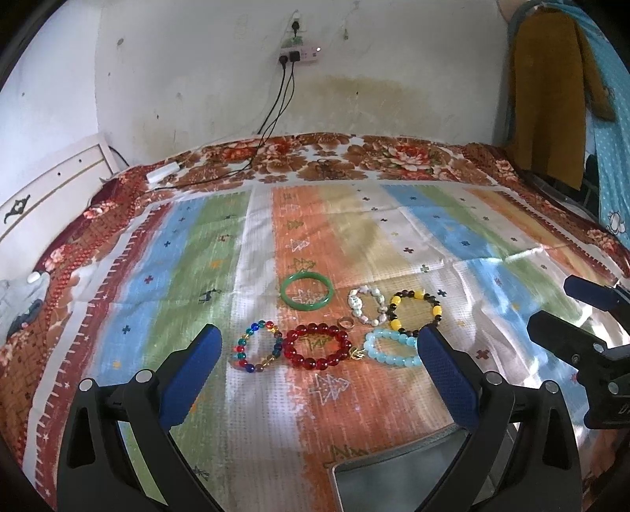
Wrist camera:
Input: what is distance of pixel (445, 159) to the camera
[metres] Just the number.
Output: 0.878
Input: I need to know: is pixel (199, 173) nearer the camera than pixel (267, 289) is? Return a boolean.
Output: false
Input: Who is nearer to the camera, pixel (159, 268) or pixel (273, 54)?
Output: pixel (159, 268)
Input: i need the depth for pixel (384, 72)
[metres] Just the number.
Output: 0.794
